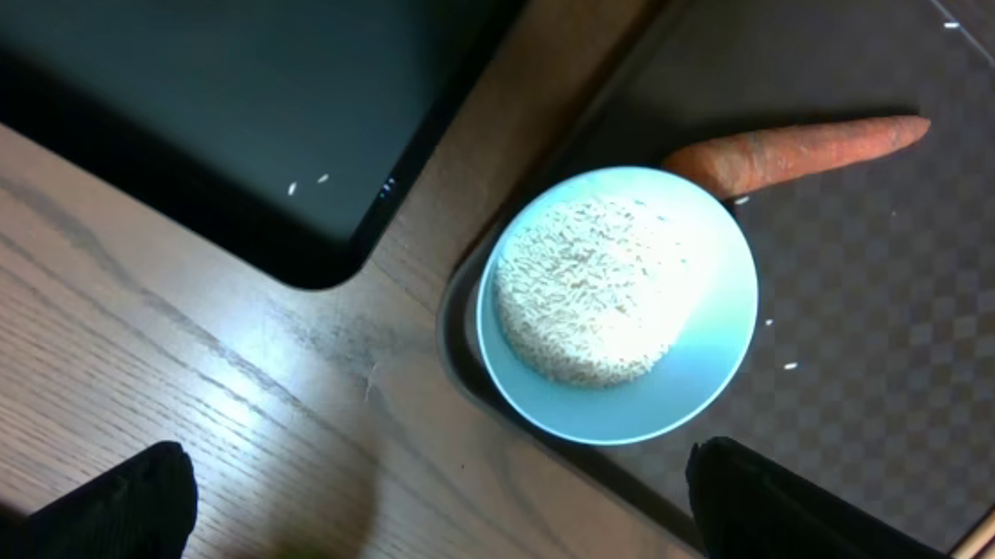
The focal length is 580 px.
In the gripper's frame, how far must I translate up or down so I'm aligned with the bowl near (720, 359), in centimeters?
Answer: Down 7.6 centimeters.
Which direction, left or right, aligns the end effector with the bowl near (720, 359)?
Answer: Right.
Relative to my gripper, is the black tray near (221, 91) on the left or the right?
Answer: Left.
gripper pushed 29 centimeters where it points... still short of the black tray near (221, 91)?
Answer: Nope.
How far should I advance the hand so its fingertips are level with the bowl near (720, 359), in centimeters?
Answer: About 14.0 centimeters.
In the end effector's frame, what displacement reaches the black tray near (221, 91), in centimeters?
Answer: Left 9.7 centimeters, up 2.9 centimeters, forward 19.6 centimeters.
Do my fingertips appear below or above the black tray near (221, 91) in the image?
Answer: Below.
